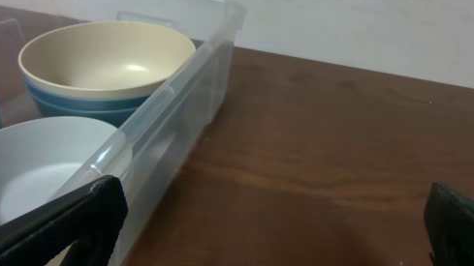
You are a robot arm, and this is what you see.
Estimate the left/right move needed to align the gripper with the large bowl at pixel (102, 59).
Left 211 mm
Please find the distance between the blue bowl at pixel (58, 101) and the gripper's fingertips.
~248 mm
How far ahead of your fingertips is the large bowl at pixel (102, 59), counting only the way the gripper faces?
~296 mm
